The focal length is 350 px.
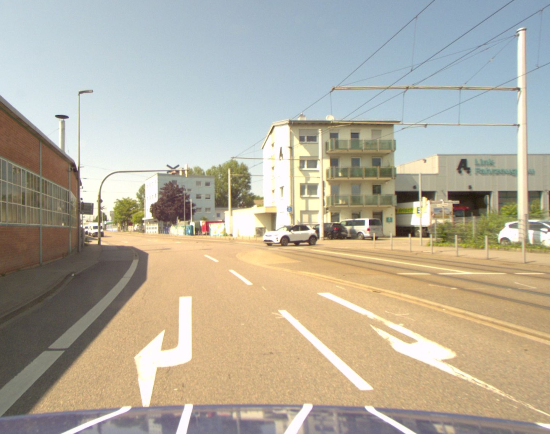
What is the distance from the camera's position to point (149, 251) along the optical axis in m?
22.2

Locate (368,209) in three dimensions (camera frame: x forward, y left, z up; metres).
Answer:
(39.48, -8.83, 0.72)

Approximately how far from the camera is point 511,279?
37.0ft

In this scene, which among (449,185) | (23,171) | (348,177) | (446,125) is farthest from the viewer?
(449,185)

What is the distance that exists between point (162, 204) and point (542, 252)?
64.2 meters

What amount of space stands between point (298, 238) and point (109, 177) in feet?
53.4

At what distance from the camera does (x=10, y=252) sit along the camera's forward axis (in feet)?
30.8

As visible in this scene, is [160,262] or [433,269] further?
[160,262]

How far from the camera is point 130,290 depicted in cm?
875

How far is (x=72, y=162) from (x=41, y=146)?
467cm

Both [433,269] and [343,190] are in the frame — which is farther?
[343,190]

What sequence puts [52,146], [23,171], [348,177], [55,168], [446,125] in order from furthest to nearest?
[348,177] > [446,125] > [55,168] > [52,146] > [23,171]

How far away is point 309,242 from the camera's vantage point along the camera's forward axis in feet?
86.3

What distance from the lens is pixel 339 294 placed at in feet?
29.0

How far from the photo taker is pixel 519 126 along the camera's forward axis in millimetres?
18509

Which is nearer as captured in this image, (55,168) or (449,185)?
(55,168)

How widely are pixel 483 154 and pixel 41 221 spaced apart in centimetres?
4350

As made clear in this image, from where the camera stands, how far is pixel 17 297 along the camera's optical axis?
691 cm

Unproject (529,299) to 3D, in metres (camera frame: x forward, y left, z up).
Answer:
(8.28, -4.75, -1.65)

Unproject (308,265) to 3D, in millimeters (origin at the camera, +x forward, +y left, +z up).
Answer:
(14134, -1106, -1874)

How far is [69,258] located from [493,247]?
2041 centimetres

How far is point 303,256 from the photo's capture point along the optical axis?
17.9 metres

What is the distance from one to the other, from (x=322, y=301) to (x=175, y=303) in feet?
10.5
